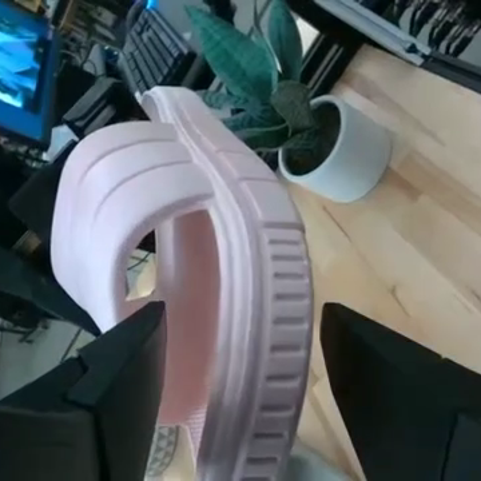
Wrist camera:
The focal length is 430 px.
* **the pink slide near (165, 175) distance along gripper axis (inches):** 0.9
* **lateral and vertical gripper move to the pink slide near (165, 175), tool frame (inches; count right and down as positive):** (-0.8, -1.3)
